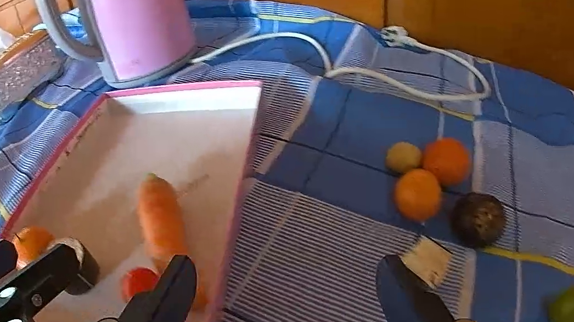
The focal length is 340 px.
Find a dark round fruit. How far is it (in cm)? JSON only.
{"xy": [477, 215], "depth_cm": 19.8}
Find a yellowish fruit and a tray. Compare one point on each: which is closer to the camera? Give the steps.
Yellowish fruit: pixel (403, 155), depth ≈ 25.0 cm
Tray: pixel (190, 133), depth ≈ 30.2 cm
Comparison: 25.0 < 30.2
Closer: yellowish fruit
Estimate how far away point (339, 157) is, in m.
0.275
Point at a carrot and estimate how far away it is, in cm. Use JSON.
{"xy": [159, 215], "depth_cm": 20.2}
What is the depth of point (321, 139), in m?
0.293
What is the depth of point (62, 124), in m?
0.347
